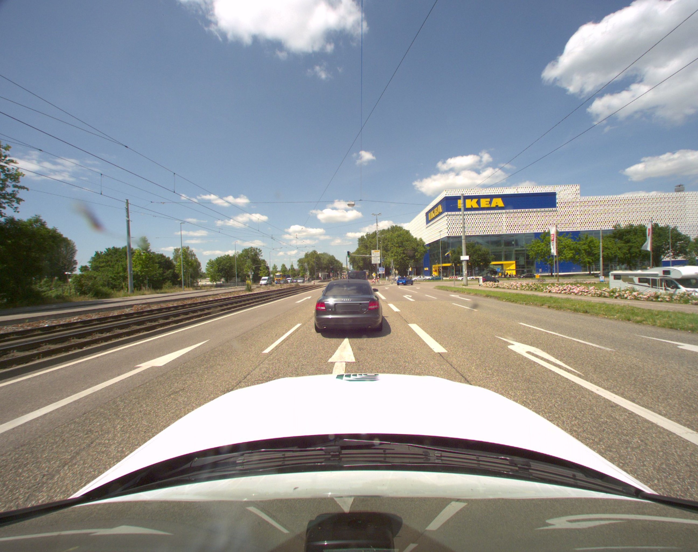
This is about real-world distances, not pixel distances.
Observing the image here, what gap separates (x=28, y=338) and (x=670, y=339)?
1712 cm

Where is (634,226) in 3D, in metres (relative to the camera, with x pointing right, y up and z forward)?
(83.26, 13.90, 77.36)

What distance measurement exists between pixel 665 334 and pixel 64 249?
4069cm

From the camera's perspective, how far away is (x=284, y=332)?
23.6 feet

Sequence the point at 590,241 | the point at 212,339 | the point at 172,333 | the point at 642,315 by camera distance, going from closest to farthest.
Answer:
the point at 212,339
the point at 172,333
the point at 642,315
the point at 590,241

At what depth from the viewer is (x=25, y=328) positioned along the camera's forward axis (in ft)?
32.1

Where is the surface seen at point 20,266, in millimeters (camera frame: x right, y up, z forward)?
(-27107, 627, 21261)

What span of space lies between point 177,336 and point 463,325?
793 cm

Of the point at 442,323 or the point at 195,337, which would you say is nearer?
the point at 195,337

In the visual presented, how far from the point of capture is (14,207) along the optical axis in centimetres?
1874

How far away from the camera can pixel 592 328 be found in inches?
277

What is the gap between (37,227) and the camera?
2260cm

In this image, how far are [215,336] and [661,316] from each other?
503 inches

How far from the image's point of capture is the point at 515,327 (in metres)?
7.31

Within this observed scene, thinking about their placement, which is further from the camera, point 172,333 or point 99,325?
point 99,325

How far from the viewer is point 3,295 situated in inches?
879

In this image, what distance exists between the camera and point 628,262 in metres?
77.8

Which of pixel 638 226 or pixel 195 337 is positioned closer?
pixel 195 337

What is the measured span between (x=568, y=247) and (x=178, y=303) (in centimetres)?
9504

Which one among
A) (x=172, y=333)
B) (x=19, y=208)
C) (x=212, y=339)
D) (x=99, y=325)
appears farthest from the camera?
(x=19, y=208)

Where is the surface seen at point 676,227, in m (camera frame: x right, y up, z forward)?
(95.74, 13.70, 77.58)

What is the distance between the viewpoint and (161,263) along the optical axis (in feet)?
261

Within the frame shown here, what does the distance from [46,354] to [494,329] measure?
10.9 m
